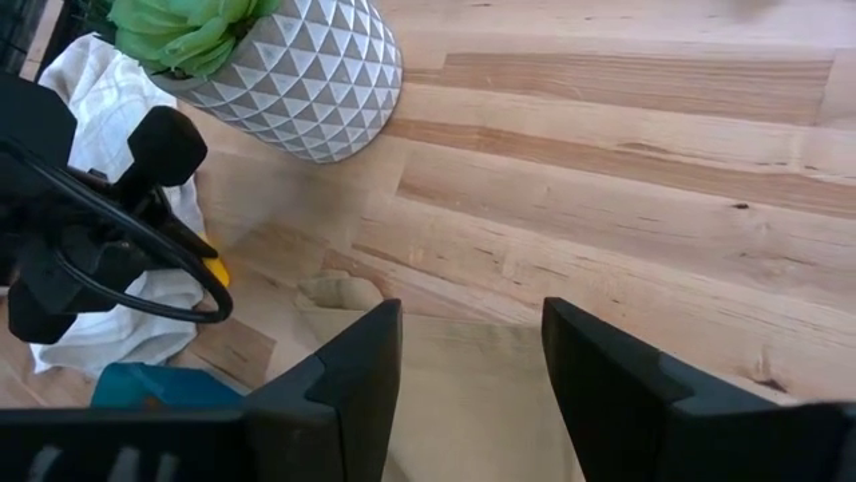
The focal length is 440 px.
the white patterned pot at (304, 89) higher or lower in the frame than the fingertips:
higher
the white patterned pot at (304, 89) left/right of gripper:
left
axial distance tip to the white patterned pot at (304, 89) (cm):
18.2
